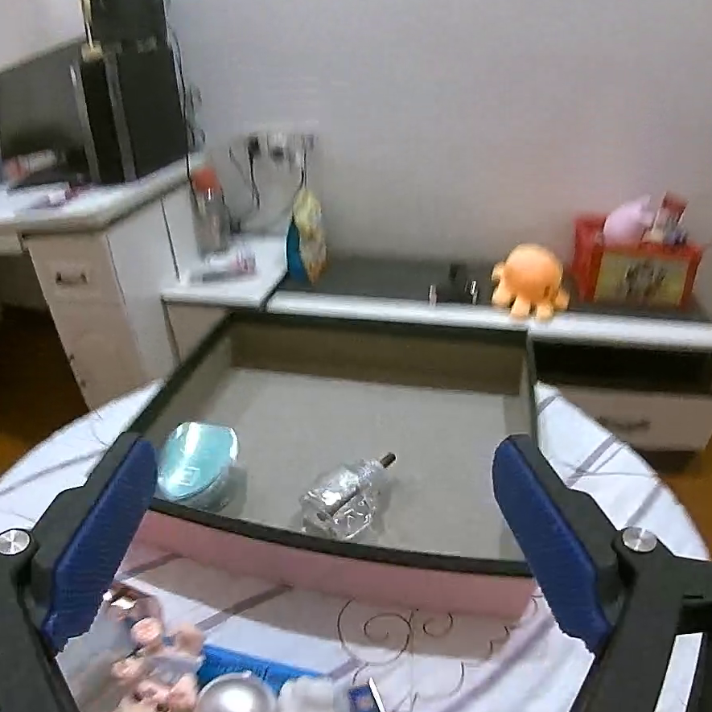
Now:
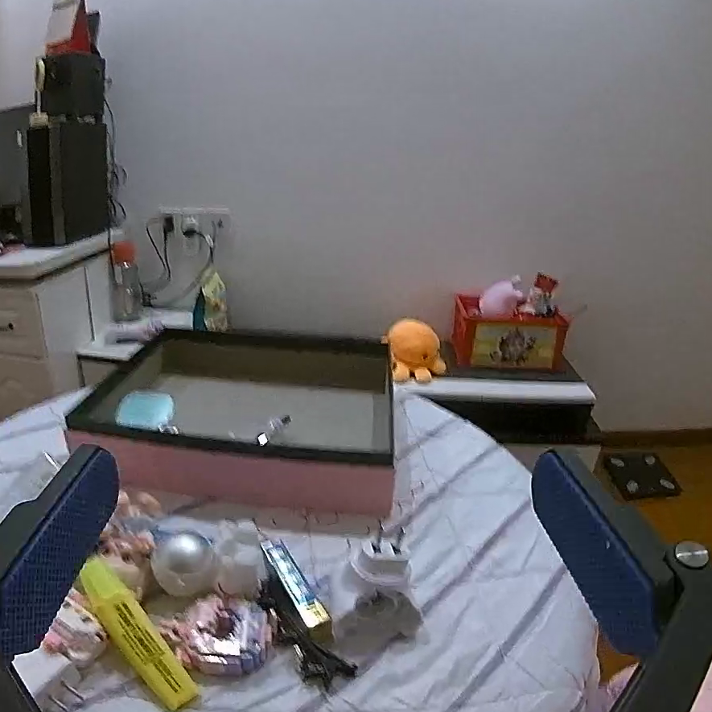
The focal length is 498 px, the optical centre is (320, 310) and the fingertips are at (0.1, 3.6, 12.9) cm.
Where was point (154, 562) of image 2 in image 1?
out of view
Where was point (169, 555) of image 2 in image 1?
out of view
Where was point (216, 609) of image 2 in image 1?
out of view
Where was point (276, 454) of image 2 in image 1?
[370, 557]
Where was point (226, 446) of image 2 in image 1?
[305, 542]
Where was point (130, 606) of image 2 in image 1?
out of view
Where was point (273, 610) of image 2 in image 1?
out of view
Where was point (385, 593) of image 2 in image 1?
out of view
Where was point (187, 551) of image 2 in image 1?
out of view
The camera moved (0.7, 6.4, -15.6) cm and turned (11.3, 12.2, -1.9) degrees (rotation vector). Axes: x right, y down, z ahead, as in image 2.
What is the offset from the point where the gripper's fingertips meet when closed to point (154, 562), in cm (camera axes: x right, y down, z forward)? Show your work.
In image 1: out of view, so can't triangulate
Depth: about 26.5 cm
Right of the camera: about -10.2 cm
Down from the camera: about 15.5 cm
From the fingertips = (right, down, depth) - fingertips = (-10.2, 15.5, 26.5) - (0.1, 3.6, 12.9) = (-10.3, 11.9, 13.6) cm
Between the fingers? no
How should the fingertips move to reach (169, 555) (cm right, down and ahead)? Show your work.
In image 1: out of view, so can't triangulate
Depth: about 26.7 cm
Right of the camera: about -9.2 cm
Down from the camera: about 15.0 cm
From the fingertips = (right, down, depth) - fingertips = (-9.2, 15.0, 26.7) - (0.1, 3.6, 12.9) = (-9.3, 11.4, 13.8) cm
Between the fingers? no
